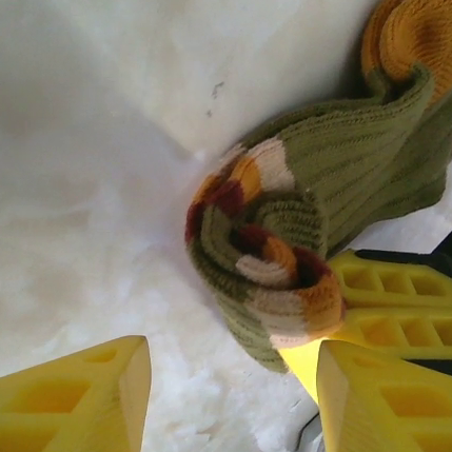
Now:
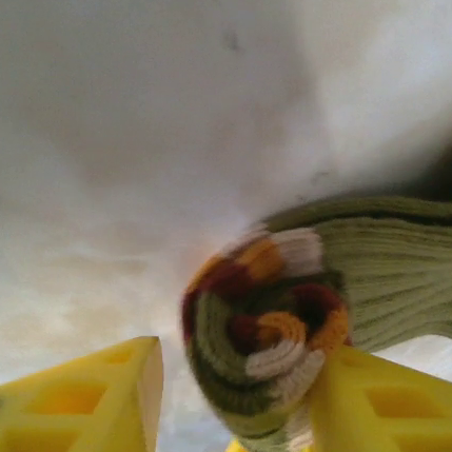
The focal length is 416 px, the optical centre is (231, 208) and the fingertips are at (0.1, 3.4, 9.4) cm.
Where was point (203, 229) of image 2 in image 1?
[131, 163]
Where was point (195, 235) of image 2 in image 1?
[126, 171]
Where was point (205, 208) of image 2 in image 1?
[127, 140]
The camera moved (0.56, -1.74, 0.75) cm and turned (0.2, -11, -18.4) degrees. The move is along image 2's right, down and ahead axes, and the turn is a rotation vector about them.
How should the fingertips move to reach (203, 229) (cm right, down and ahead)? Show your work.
Match in image 1: (131, 163)
Lens distortion: small
Corrected for the turn = (131, 163) rotated by (-0.2, 11, 18.4) degrees = (230, 149)
Parallax in y = 149 - 229 = -80 px
Pixels from centre = 149 - 208 = -59 px
Depth = (focal length · move down - pixels from centre · move ahead) / parallax = (416 · (-1.74) - (-59) · 0.75) / (-80) = (-723.84 - (-44.25)) / (-80) = -679.59 / (-80) = 8.5 cm
Right of the camera = (x - centre x) · depth / focal length = (203 - 231) · 8.5 / 416 = -0.6 cm
Down from the camera = (y - centre y) · depth / focal length = (229 - 208) · 8.5 / 416 = 0.4 cm
From the fingertips = (right, down, depth) - fingertips = (-0.6, 0.4, 8.5) - (0.1, 3.4, 9.4) = (-0.7, -3.0, -0.9) cm
Is that point where the fingertips would close? no
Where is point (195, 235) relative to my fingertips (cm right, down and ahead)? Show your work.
Match in image 1: (126, 171)
Lens distortion: small
Corrected for the turn = (126, 171) rotated by (-0.2, 11, 18.4) degrees = (223, 155)
Parallax in y = 155 - 235 = -80 px
Pixels from centre = 155 - 208 = -53 px
Depth = (focal length · move down - pixels from centre · move ahead) / parallax = (416 · (-1.74) - (-53) · 0.75) / (-80) = (-723.84 - (-39.75)) / (-80) = -684.09 / (-80) = 8.6 cm
Right of the camera = (x - centre x) · depth / focal length = (195 - 231) · 8.6 / 416 = -0.7 cm
Down from the camera = (y - centre y) · depth / focal length = (235 - 208) · 8.6 / 416 = 0.6 cm
From the fingertips = (right, down, depth) - fingertips = (-0.7, 0.6, 8.6) - (0.1, 3.4, 9.4) = (-0.8, -2.8, -0.8) cm
Is that point where the fingertips would close? no
